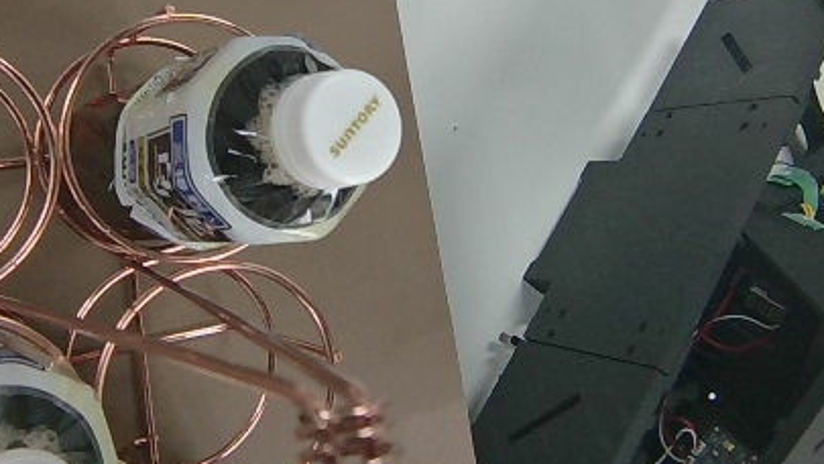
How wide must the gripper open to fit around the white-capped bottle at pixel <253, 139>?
5.9 cm
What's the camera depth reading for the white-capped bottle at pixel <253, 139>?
26.0 cm
